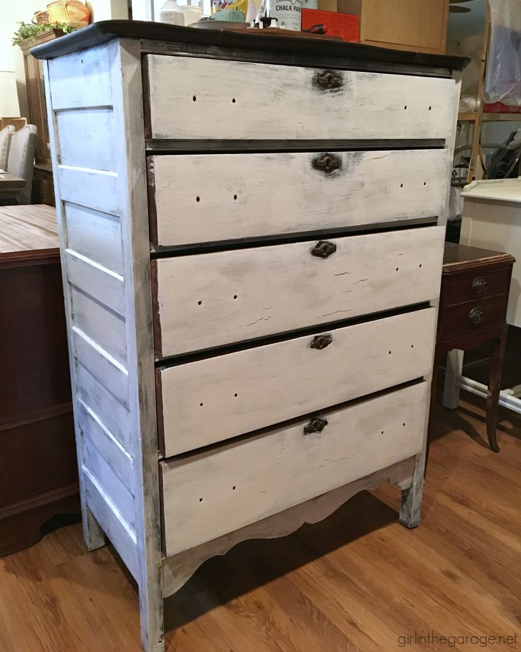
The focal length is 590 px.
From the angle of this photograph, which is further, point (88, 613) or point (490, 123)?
point (490, 123)

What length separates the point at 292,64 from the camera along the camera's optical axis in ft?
3.42

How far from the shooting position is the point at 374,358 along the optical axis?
4.36ft

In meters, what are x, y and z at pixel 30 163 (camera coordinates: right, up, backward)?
(-1.44, 1.01, -3.72)

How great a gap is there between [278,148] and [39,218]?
3.37 feet

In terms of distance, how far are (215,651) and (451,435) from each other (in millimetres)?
1174

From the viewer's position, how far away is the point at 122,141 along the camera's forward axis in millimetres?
910

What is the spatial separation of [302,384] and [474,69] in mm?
1841

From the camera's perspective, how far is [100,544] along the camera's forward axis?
1507 millimetres

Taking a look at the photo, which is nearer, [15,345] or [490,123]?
[15,345]

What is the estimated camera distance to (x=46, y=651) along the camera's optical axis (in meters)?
1.19

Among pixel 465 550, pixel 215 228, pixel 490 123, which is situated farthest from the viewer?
pixel 490 123

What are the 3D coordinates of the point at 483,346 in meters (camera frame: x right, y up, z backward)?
(1.01, -0.09, -2.68)

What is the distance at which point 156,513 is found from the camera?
1099mm

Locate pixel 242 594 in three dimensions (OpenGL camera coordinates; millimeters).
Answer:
(-42, -612, -1357)

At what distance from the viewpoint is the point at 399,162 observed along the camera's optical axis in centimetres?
123

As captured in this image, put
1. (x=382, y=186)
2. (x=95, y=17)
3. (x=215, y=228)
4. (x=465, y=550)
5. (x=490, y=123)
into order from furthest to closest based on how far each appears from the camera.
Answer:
1. (x=95, y=17)
2. (x=490, y=123)
3. (x=465, y=550)
4. (x=382, y=186)
5. (x=215, y=228)

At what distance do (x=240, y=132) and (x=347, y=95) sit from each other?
26cm

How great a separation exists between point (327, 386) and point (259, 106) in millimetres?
579

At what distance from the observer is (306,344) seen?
1.20 m

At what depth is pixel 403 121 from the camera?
1.22 m

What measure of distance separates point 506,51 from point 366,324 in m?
1.50
